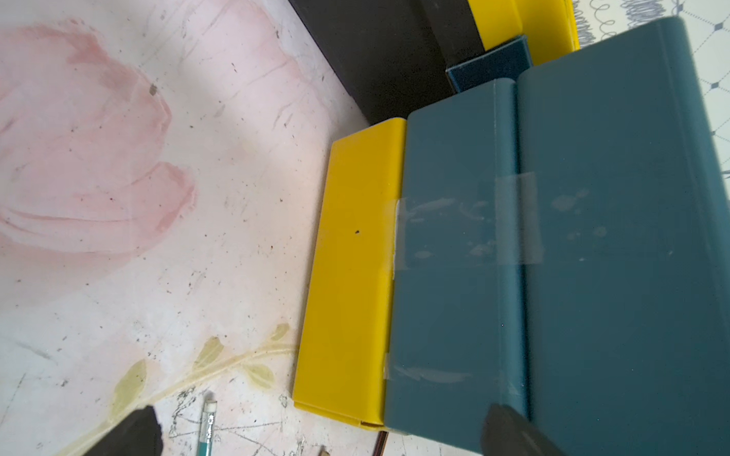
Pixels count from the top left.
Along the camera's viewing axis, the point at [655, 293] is 15.8 centimeters out.
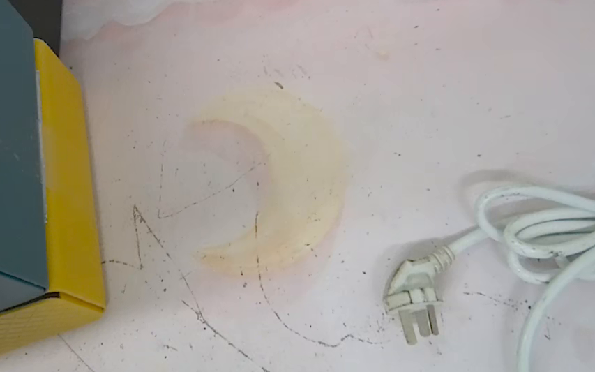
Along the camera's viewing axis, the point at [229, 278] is 34.9 centimeters out.
